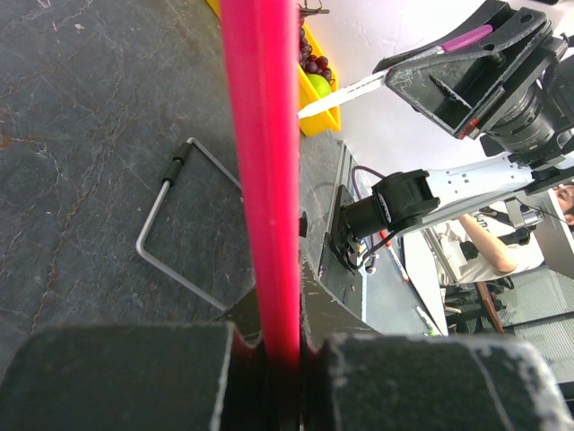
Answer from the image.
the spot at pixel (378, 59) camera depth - 745 mm
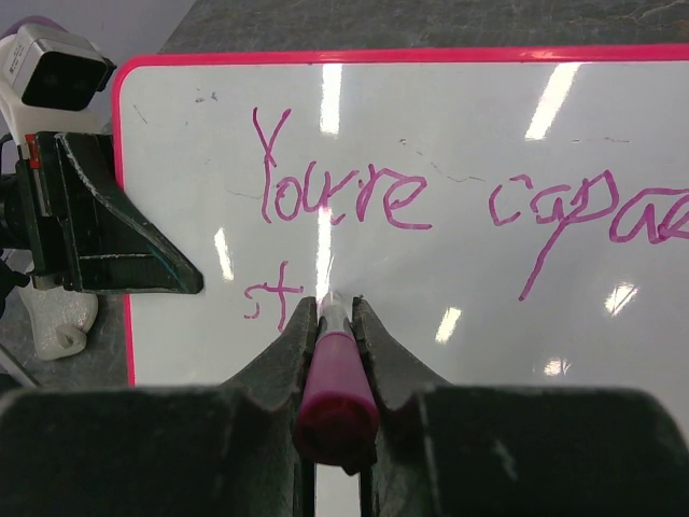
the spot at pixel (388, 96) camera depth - 195 mm
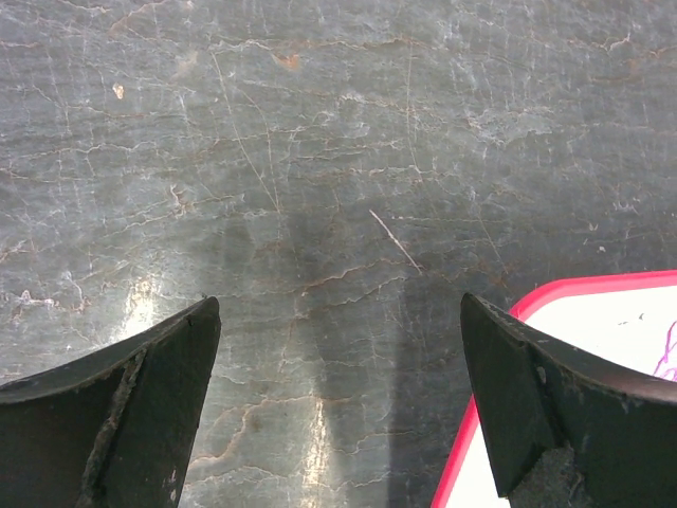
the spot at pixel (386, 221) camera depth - 343 mm
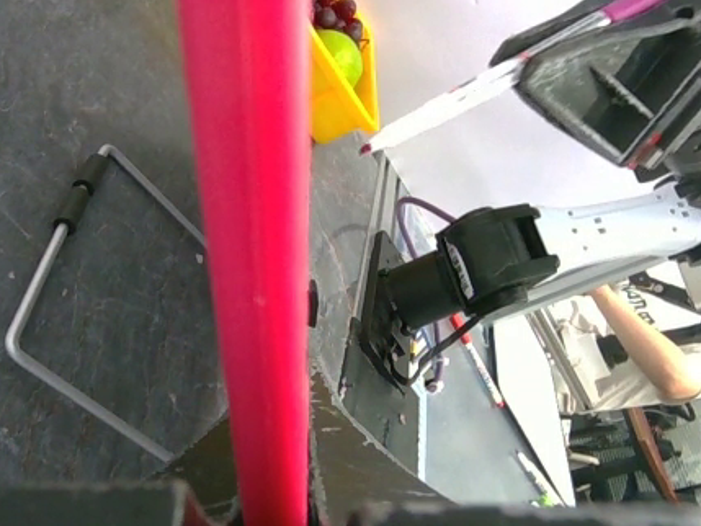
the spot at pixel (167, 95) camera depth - 418 mm
